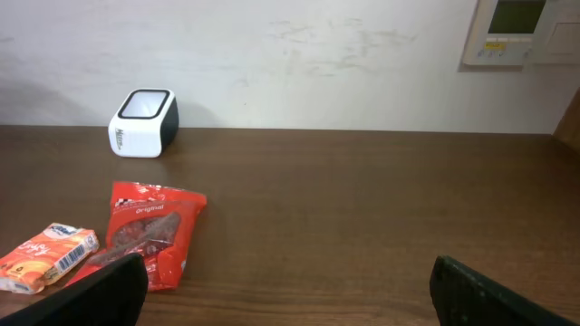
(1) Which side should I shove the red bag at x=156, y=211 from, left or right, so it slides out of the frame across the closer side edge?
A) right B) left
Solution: A
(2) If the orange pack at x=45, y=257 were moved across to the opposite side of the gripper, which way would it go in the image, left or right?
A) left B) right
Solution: B
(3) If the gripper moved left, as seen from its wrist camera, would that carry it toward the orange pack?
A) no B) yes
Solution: B
